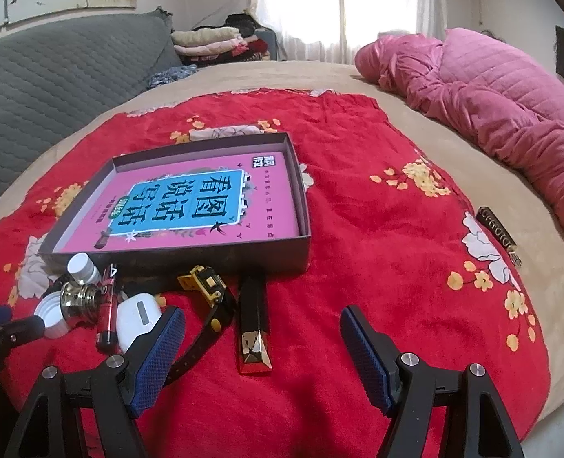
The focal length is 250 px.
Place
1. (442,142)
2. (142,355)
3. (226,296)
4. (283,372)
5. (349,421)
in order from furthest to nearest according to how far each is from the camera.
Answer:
(442,142) → (226,296) → (283,372) → (349,421) → (142,355)

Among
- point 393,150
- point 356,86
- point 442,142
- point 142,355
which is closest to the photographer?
point 142,355

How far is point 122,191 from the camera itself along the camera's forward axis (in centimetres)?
31.7

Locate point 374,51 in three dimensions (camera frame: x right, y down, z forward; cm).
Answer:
(39.6, -73.5, 80.1)

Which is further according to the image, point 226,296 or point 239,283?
point 239,283

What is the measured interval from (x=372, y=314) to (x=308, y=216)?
0.10 m

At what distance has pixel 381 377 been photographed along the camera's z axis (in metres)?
0.07

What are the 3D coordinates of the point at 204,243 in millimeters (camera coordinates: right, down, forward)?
(-74, 13, 234)

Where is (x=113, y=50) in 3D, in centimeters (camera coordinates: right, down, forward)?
(-83.9, -94.8, 83.1)

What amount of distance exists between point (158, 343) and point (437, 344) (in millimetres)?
190

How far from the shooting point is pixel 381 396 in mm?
63

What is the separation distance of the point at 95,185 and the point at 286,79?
0.88 metres

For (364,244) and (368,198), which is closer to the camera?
(364,244)

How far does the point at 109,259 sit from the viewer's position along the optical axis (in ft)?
0.62

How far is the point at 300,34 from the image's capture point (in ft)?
7.00

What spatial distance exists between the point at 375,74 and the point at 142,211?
1010 millimetres

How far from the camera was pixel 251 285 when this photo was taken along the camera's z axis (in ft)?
0.62

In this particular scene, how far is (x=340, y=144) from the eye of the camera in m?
0.40

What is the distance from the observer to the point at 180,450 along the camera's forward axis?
100 mm

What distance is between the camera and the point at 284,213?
0.852 feet

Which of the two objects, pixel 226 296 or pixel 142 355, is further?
pixel 226 296

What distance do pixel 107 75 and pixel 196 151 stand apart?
1.05 meters

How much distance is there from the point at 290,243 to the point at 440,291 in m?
0.14
